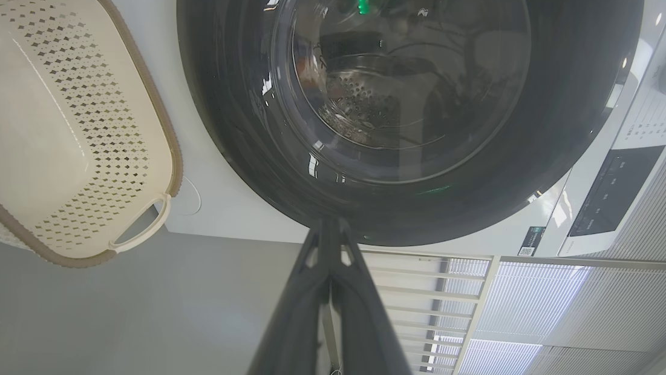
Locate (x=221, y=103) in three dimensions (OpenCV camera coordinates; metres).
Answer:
(-0.129, -0.097, 0.338)

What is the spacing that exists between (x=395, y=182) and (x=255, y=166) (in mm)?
185

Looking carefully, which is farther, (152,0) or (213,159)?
(213,159)

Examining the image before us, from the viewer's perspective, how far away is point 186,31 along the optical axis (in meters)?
0.29

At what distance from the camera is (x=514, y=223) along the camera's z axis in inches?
15.81

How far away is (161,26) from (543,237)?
1.850 ft

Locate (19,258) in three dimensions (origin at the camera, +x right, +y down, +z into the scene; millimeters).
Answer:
(-398, 90, 360)

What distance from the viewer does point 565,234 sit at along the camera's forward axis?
0.40m

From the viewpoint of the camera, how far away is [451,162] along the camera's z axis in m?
0.36

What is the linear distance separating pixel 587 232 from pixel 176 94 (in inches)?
23.31

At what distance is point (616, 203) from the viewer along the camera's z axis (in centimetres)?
36.9

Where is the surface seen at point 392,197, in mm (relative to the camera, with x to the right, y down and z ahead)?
(80, 14, 398)

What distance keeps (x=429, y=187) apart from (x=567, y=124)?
16.1 centimetres

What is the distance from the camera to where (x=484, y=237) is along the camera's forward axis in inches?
16.77

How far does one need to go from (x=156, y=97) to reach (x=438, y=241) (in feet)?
1.39

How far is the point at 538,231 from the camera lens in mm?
404

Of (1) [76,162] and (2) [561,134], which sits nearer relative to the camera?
(2) [561,134]

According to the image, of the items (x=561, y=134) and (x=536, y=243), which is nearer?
(x=561, y=134)

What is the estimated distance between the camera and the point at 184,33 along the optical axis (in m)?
0.29

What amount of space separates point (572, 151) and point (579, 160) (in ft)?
0.17

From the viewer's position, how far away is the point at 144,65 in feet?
1.16
